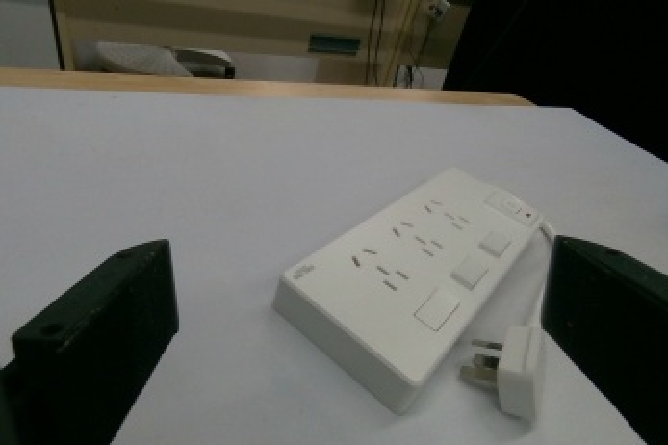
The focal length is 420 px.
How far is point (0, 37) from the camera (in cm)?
113.0
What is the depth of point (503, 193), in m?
0.34
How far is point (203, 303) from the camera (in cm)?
22.0
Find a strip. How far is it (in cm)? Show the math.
Position in the image: (418, 280)
Endpoints: (361, 226), (472, 318)
Span in pixels = sqrt((472 - 361)^2 + (318 - 226)^2) = 144 px
True span ≈ 8.3 cm
Distance = focal length * true span / span in pixels = 420 * 8.3 / 144 = 24.2 cm
